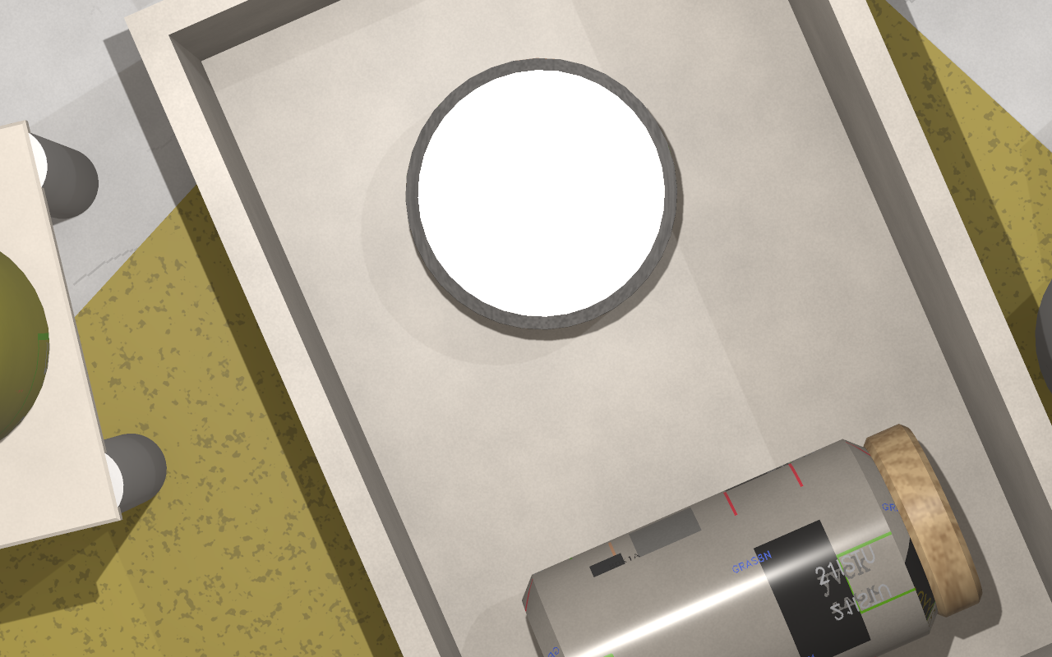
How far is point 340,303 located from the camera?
4.190 ft

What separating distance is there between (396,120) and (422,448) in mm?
106

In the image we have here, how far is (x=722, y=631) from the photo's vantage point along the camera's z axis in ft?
3.973

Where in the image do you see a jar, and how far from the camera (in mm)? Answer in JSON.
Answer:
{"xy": [772, 567], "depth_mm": 1212}

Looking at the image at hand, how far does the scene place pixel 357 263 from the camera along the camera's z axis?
127.7 centimetres

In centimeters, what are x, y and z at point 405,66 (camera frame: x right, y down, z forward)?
(-3.9, -8.4, 127.7)

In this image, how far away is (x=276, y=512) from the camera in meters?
1.280

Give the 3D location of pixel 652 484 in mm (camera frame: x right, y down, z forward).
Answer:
(41, 50, 1277)

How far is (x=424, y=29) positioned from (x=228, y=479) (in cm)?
15.8

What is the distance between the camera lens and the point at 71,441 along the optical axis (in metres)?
1.142

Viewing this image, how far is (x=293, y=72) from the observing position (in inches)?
50.28

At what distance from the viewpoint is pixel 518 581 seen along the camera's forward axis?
127.7 centimetres

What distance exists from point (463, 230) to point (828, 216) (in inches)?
4.79

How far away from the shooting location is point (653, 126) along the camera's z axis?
1.245 meters

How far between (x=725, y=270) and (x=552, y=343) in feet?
0.197
